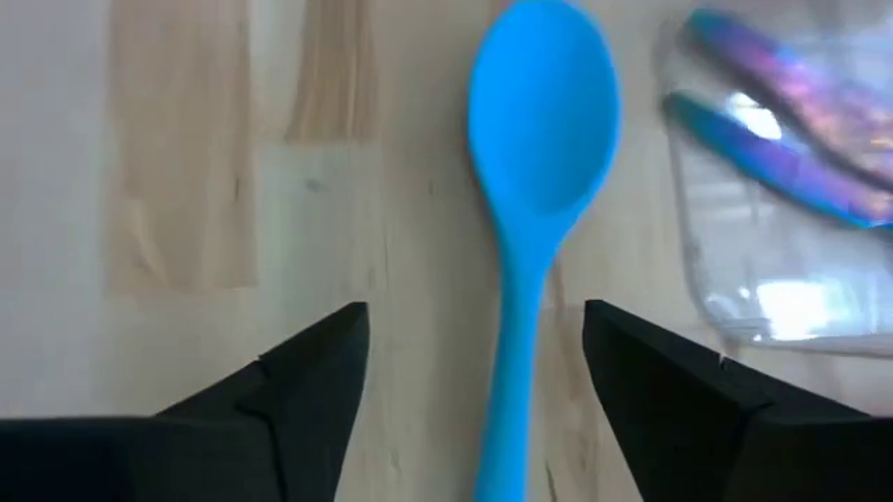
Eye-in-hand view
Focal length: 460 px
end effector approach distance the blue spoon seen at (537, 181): 0.053m
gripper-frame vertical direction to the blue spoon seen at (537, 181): up
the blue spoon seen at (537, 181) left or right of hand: right
